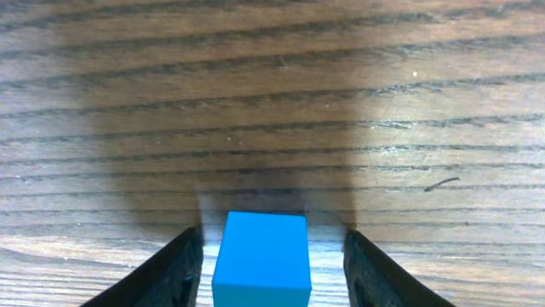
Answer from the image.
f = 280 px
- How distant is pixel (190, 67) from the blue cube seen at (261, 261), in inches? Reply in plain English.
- The real-world distance between the blue cube seen at (261, 261) and pixel (190, 67) is approximately 2.2 inches.
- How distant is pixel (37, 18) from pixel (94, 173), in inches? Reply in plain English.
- The real-world distance between pixel (94, 173) and pixel (37, 18) is approximately 1.7 inches.
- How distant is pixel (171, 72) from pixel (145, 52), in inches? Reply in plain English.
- The real-world distance between pixel (145, 52) and pixel (171, 72) is approximately 0.3 inches.
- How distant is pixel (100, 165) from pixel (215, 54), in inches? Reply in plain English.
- The real-world distance between pixel (215, 54) and pixel (100, 165) is approximately 2.0 inches.
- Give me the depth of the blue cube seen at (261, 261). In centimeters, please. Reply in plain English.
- The depth of the blue cube seen at (261, 261) is 7.7 centimeters.
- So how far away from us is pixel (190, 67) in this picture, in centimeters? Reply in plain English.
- Pixel (190, 67) appears at a camera distance of 7.1 centimeters.
